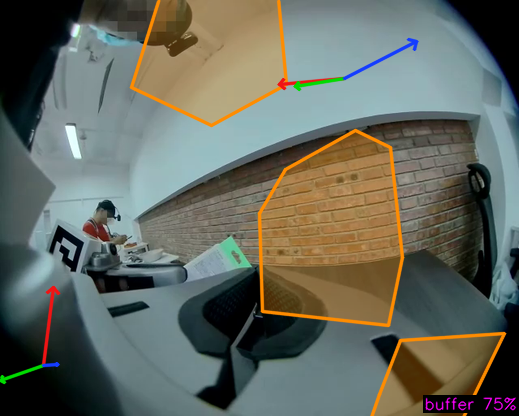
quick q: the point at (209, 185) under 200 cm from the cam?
yes
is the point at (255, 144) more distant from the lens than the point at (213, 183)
no
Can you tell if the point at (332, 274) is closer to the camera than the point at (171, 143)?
yes
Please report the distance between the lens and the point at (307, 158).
60.5 cm
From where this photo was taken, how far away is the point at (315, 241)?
61.3 cm
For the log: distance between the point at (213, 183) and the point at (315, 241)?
83.9 cm
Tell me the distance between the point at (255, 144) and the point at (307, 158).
28.1 cm
